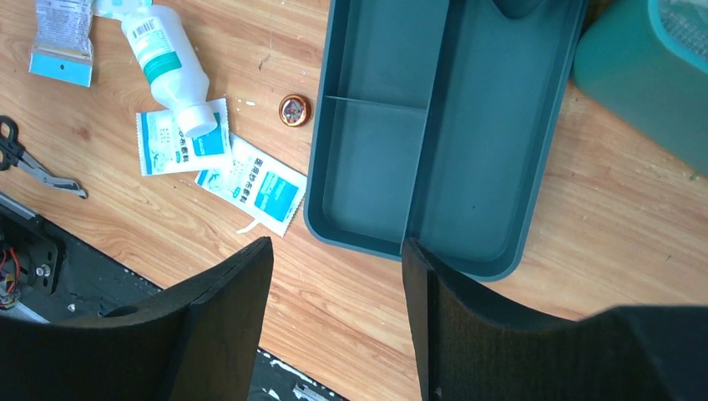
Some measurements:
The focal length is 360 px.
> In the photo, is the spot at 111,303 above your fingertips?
No.
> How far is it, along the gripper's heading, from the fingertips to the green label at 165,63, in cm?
Around 17.5 centimetres.
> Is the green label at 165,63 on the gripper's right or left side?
Left.
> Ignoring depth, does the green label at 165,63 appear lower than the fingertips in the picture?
No.
